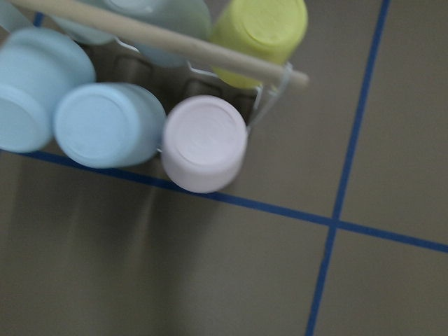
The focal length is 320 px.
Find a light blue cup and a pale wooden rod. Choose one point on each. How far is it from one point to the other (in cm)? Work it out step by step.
Light blue cup: at (109, 124), depth ≈ 21.6 cm
Pale wooden rod: at (198, 50), depth ≈ 20.9 cm
Gap in the image plane ≈ 7.6 cm
Depth gap = 21.6 − 20.9 = 0.7 cm
Straight-line distance = √(gap in the image plane² + depth gap²) = √(7.6² + 0.7²) = 7.6 cm
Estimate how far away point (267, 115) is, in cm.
38.9
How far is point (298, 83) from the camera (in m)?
0.230
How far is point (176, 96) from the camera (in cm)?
37.8
